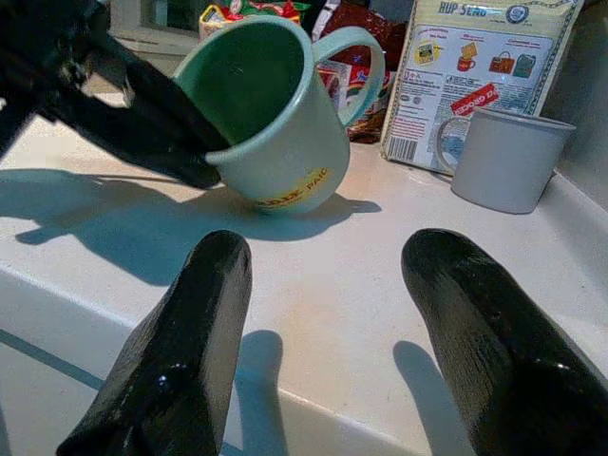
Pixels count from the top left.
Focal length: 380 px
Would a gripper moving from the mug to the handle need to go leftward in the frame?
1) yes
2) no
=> 2
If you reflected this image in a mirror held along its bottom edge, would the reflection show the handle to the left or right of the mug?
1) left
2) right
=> 2
